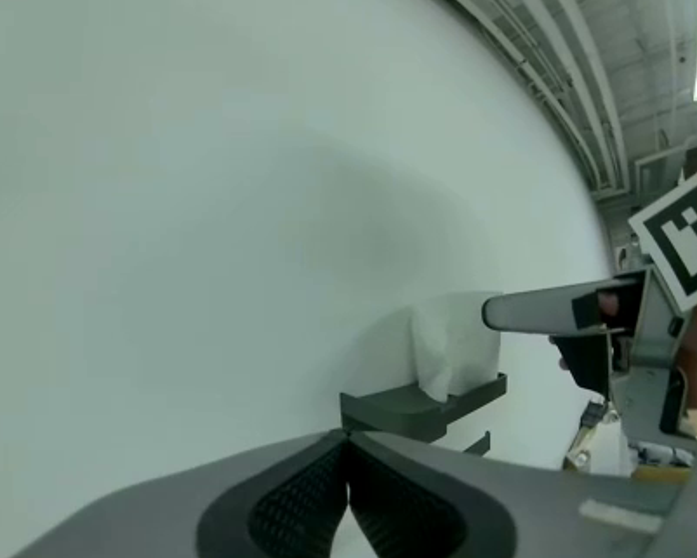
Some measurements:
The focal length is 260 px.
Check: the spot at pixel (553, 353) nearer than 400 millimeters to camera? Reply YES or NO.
NO

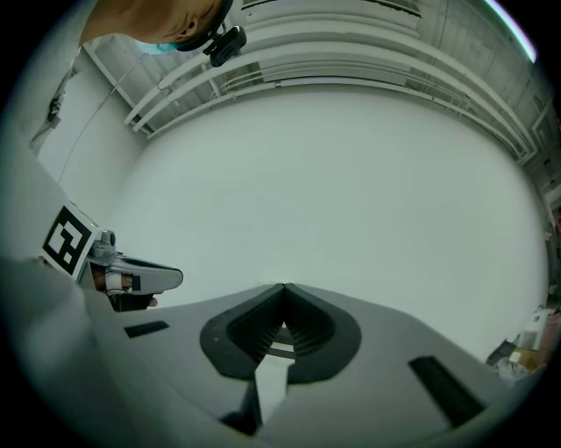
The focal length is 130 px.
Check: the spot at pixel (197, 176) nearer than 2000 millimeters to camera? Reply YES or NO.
YES

